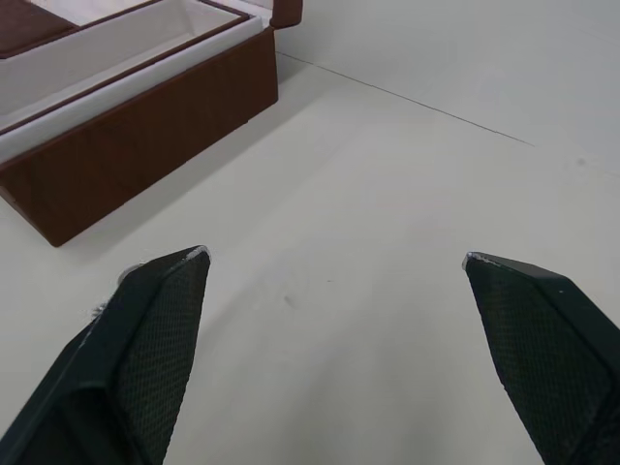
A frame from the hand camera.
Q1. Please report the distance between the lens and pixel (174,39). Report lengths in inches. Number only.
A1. 10.5

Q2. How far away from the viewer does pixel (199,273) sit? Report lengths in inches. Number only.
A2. 3.7

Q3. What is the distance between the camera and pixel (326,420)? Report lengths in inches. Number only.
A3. 5.2

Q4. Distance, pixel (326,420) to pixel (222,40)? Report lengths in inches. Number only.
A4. 8.2

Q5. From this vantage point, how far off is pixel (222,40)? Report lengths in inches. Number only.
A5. 8.8

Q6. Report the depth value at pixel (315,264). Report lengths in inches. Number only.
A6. 7.1

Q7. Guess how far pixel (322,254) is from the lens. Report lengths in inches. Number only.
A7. 7.3

